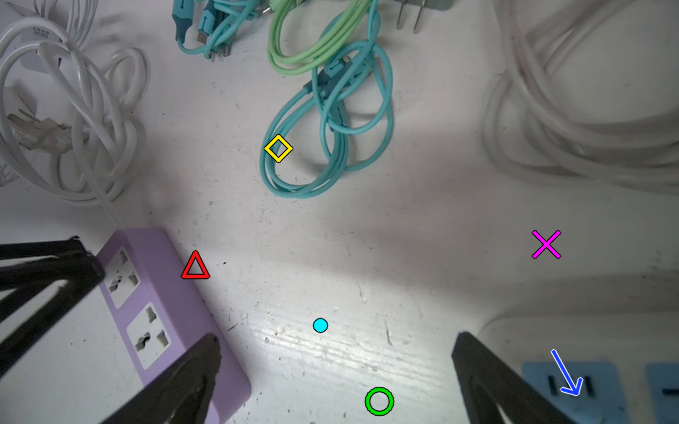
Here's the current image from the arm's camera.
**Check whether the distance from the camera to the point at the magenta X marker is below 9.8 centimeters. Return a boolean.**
False

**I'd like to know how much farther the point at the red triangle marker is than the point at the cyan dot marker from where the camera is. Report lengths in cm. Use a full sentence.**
The point at the red triangle marker is farther from the camera than the point at the cyan dot marker by 3.5 centimeters.

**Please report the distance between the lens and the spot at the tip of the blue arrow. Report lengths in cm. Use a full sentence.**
The camera is separated from the spot at the tip of the blue arrow by 9.9 centimeters.

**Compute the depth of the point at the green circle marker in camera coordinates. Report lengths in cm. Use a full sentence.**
The z-distance from the camera to the point at the green circle marker is 15.1 centimeters.

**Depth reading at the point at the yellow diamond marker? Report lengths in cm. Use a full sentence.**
Judging by eye, the point at the yellow diamond marker is 15.6 centimeters from the camera.

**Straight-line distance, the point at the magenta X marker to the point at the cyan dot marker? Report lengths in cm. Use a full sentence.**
Measured point to point, the point at the magenta X marker and the point at the cyan dot marker are 14.2 centimeters apart.

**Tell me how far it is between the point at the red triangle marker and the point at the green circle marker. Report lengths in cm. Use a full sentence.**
Measured point to point, the point at the red triangle marker and the point at the green circle marker are 17.0 centimeters apart.

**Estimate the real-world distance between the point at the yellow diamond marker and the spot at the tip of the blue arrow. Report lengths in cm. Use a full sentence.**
The real-world distance between the point at the yellow diamond marker and the spot at the tip of the blue arrow is approximately 18.6 centimeters.

